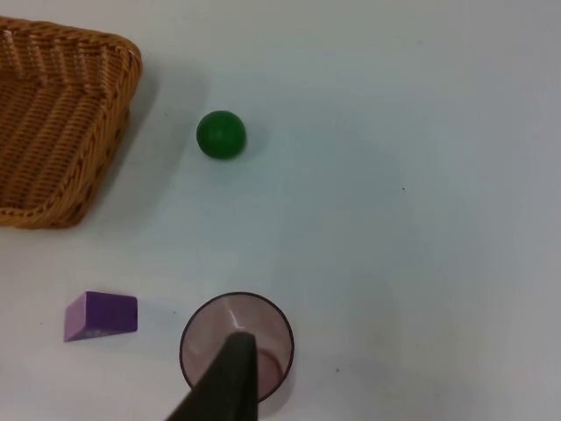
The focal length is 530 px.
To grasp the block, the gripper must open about 34 millimetres.
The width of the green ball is 44 millimetres.
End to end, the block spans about 57 millimetres.
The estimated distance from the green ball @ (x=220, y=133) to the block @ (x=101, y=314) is 181 millimetres.
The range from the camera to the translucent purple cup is 340 millimetres.
